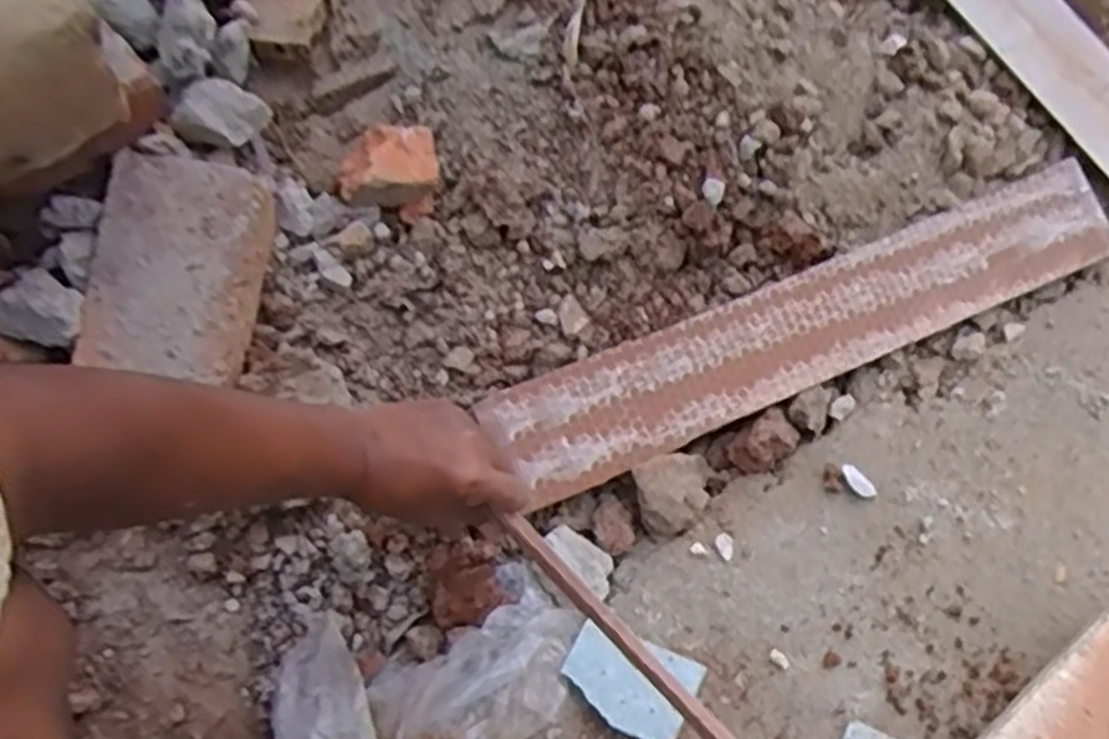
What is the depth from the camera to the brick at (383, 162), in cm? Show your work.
Opposite edges: (337, 175), (440, 175)
Real size across the view ≈ 8.3 cm
Size in pixels = 440 - 337 = 103 px
Focal length ≈ 890 px
Depth = focal length * real size / size in pixels = 890 * 8.3 / 103 = 71.7 cm
